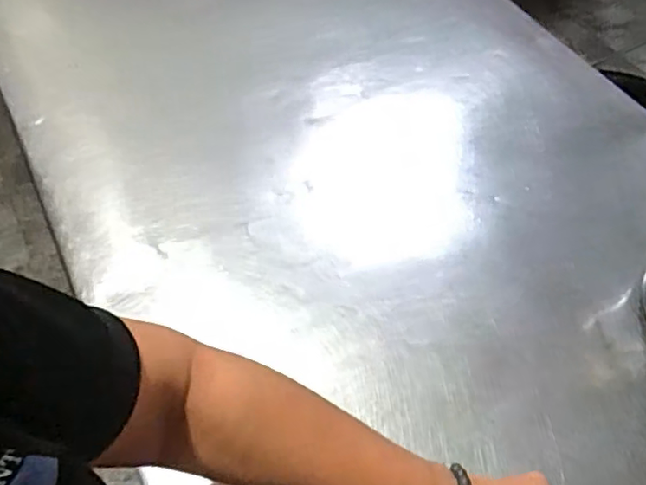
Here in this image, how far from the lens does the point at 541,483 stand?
0.452 m

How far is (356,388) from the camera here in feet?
1.928

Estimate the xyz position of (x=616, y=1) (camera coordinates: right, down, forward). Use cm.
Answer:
(130.4, -106.9, 240.1)

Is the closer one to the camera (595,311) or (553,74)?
(595,311)

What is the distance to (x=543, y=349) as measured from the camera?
24.44 inches

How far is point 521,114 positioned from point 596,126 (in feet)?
0.346

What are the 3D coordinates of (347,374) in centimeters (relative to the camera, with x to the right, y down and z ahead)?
(2.6, 13.2, 59.5)

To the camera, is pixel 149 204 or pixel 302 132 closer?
pixel 149 204

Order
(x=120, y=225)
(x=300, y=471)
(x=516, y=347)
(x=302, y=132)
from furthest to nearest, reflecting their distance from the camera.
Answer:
(x=302, y=132), (x=120, y=225), (x=516, y=347), (x=300, y=471)

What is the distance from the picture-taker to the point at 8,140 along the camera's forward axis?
182.6cm

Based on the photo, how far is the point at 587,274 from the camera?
67.5 cm

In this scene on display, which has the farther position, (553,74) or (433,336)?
(553,74)

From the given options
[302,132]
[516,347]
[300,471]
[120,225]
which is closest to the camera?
[300,471]

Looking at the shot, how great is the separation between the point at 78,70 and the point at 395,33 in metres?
0.560

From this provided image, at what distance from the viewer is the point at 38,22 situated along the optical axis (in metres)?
1.083

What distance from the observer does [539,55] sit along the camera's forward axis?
2.865 ft

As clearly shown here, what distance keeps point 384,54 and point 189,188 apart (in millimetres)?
369

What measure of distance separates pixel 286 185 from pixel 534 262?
12.60 inches

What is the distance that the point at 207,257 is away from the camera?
0.658 meters

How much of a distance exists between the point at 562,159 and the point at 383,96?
0.265 meters

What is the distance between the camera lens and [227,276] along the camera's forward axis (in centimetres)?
64.8

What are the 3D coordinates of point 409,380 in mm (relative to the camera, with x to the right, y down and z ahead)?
(89, 140, 598)

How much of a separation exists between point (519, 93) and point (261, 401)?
2.132 feet
